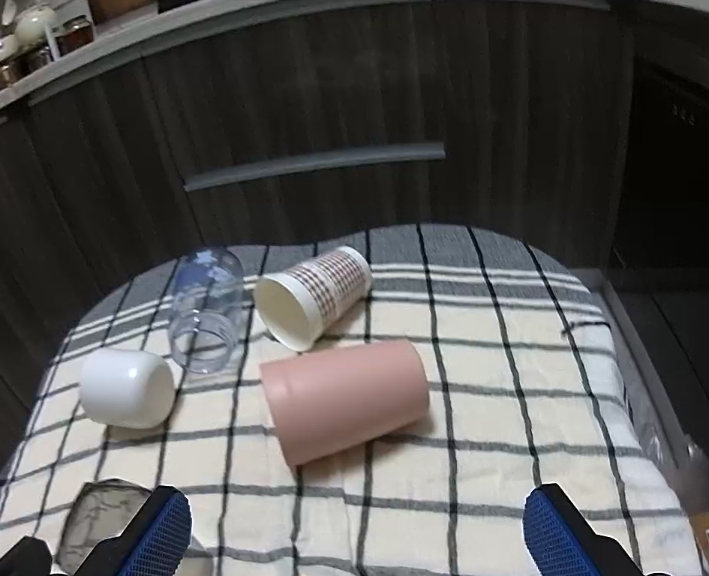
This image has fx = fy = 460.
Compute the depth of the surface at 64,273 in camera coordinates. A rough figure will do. That's 106 cm.
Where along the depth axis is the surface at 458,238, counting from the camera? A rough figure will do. Somewhere near 52 cm.
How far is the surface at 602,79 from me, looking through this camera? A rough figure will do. Depth: 79 cm.
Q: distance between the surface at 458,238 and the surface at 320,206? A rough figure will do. Estimated: 57 cm.
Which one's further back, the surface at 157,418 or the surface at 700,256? Farther: the surface at 700,256
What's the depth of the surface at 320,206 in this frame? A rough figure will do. Its depth is about 104 cm.
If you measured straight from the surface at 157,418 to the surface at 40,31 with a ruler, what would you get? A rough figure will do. About 149 cm apart.
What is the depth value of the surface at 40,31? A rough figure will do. Maybe 107 cm.
